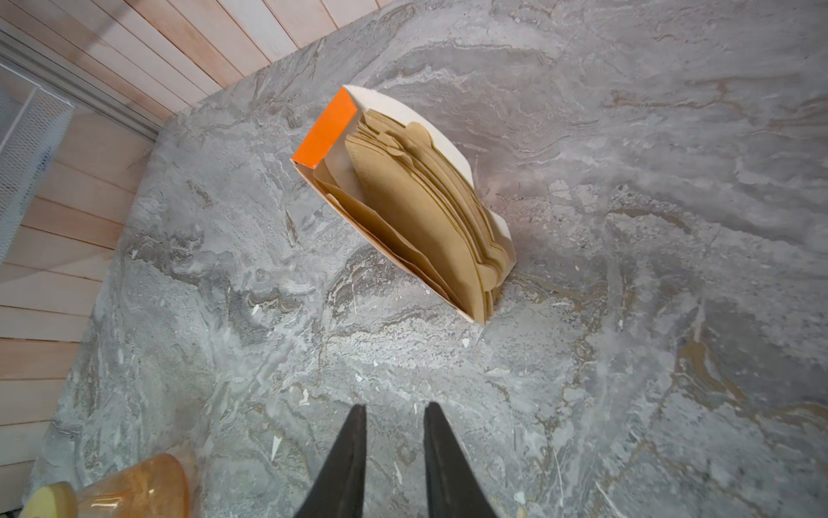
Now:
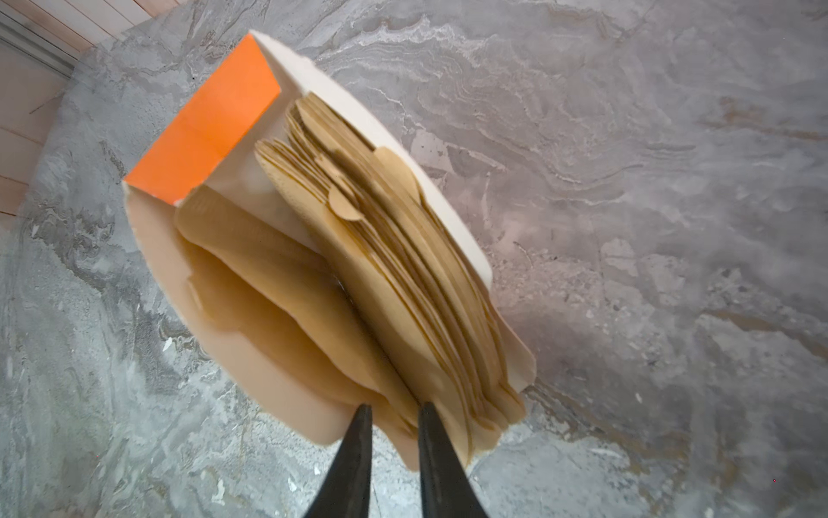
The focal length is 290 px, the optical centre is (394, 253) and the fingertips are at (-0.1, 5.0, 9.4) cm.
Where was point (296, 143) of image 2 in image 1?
[364, 133]
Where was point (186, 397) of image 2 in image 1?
[273, 341]
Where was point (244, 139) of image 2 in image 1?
[340, 136]
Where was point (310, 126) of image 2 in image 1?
[371, 124]
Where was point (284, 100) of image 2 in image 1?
[356, 115]
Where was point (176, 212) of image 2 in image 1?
[314, 171]
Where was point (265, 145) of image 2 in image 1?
[351, 136]
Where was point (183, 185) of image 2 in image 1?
[315, 159]
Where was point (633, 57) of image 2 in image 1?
[560, 74]
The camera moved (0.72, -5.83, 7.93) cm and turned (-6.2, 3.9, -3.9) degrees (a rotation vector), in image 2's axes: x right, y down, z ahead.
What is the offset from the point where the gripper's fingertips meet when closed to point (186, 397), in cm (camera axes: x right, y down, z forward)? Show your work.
Same point in image 1: (273, 341)
Lens distortion: small
Without the rotation = (273, 341) rotated by (6.2, -3.9, 3.9) degrees = (248, 301)
Shift in y = 301 - 397 = -96 px
Pixels from centre = 301 - 253 = 48 px
Depth = (focal length * move down - pixels from centre * move ahead) / shift = (290 * (-5.83) - 48 * 7.93) / (-96) = (-1690.7 - 380.64) / (-96) = -2071.34 / (-96) = 21.6 cm
Right of the camera ~ -15.5 cm
Down from the camera ~ 10.0 cm
Offset = (right, down, depth) - fingertips = (-15.5, 10.0, 21.6) - (-0.1, 5.0, 9.4) = (-15.4, 5.0, 12.2) cm
Between the fingers? no
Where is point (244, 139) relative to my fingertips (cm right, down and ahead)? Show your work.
Same point in image 1: (340, 136)
Lens distortion: small
Without the rotation = (340, 136) rotated by (6.2, -3.9, 3.9) degrees = (326, 91)
Shift in x = 326 - 244 = 82 px
Pixels from centre = 326 - 394 = -68 px
Depth = (focal length * move right - pixels from centre * move ahead) / shift = (290 * 0.72 - (-68) * 7.93) / 82 = (208.8 - (-539.24)) / 82 = 748.04 / 82 = 9.1 cm
Right of the camera ~ -4.7 cm
Down from the camera ~ -3.4 cm
Offset = (right, down, depth) - fingertips = (-4.7, -3.4, 9.1) - (-0.1, 5.0, 9.4) = (-4.6, -8.4, -0.3) cm
Between the fingers? no
